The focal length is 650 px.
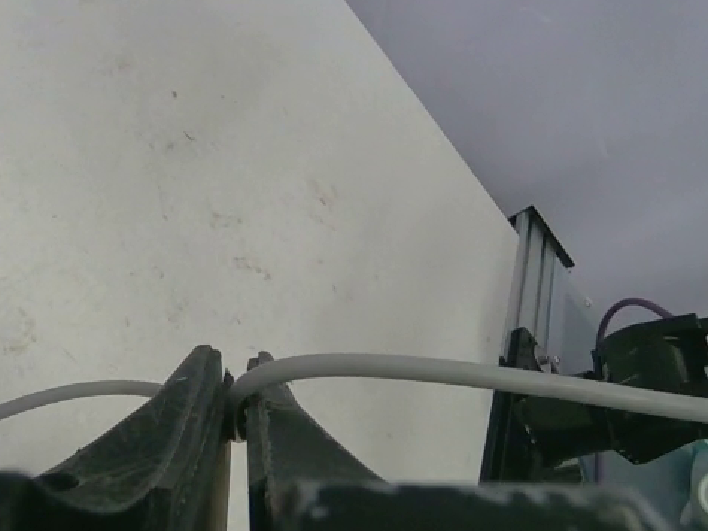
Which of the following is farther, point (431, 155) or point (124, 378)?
point (431, 155)

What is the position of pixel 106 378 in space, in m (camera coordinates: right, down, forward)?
(-0.110, 0.050, 0.273)

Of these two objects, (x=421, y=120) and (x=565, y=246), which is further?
(x=565, y=246)

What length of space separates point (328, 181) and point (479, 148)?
0.331 metres

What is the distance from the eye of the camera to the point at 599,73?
2.281 feet

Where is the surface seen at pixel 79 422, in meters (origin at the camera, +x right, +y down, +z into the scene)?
(-0.114, 0.066, 0.254)

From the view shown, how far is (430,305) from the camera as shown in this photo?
526mm

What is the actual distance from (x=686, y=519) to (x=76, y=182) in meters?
0.734

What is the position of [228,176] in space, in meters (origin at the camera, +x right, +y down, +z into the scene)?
(-0.078, -0.055, 0.395)

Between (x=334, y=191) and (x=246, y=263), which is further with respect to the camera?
(x=334, y=191)

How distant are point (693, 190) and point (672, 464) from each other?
1.071ft

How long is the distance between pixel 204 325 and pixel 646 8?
1.792ft

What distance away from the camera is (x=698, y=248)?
773 millimetres

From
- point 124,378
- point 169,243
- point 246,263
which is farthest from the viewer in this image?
point 246,263

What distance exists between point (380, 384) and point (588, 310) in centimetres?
46.2

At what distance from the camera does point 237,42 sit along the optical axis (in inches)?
18.27

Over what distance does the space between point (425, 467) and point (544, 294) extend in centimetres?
34.5

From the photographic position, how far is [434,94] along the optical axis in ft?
2.432

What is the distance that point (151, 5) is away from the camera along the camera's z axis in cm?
40.4

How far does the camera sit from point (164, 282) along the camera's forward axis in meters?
0.320

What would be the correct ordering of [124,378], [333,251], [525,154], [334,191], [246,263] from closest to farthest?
[124,378], [246,263], [333,251], [334,191], [525,154]

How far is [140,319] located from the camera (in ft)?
0.984

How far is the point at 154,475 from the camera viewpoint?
0.240 feet
